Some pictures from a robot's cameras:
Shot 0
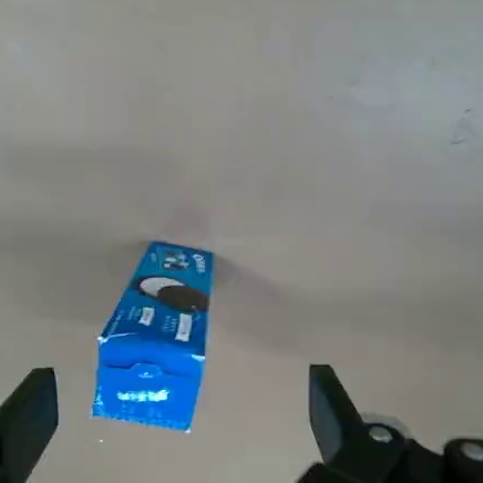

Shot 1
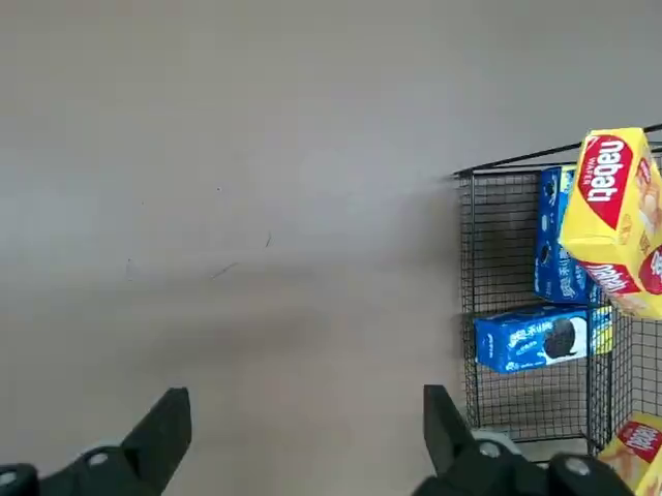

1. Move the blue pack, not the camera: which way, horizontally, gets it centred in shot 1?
Left.
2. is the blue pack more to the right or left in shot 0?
Left.
